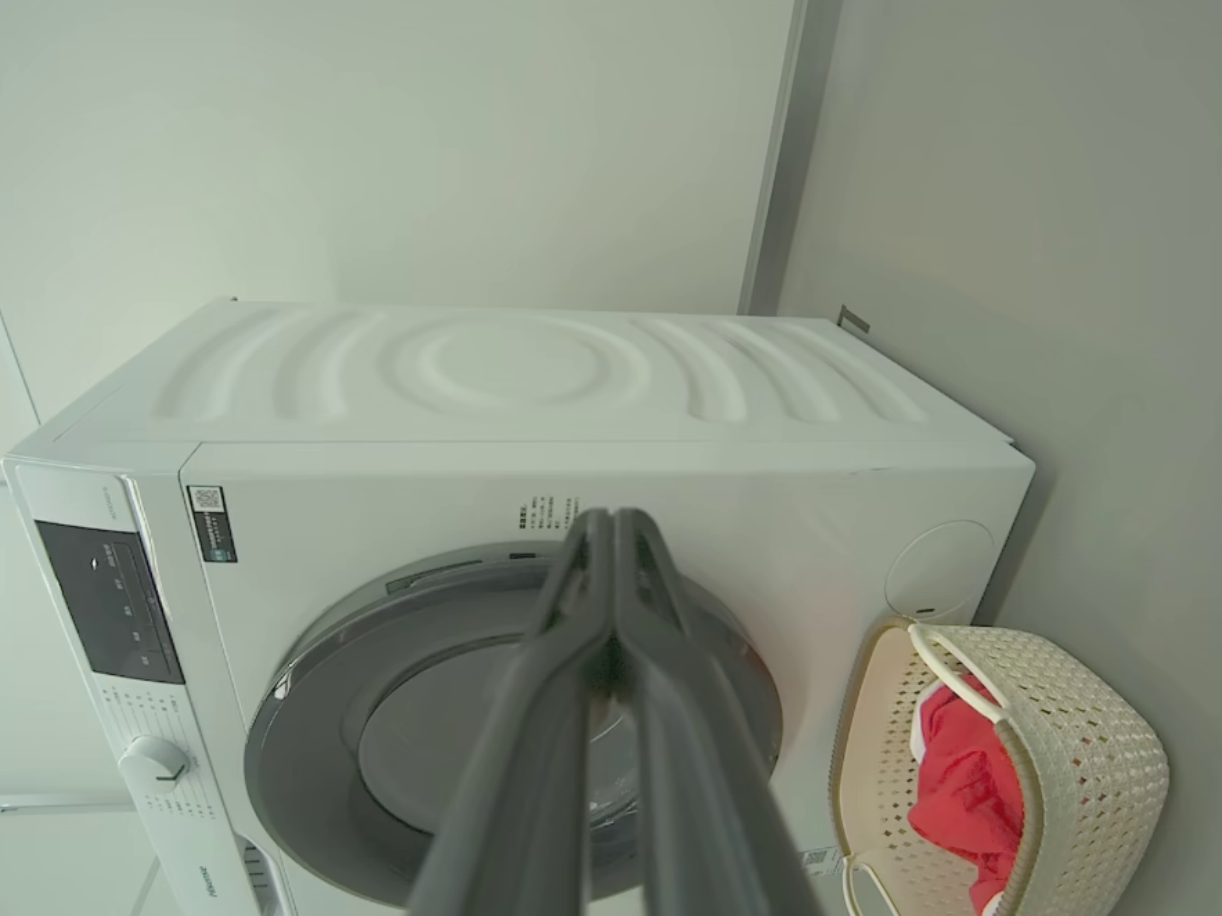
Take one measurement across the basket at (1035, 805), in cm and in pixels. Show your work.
Real size ≈ 26.9 cm
Edges: (832, 786), (1157, 817)
Size in pixels = √((1157 - 832)² + (817 - 786)²) = 326 px
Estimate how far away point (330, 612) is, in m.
0.53
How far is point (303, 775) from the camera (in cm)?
57.7
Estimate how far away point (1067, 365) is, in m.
0.57
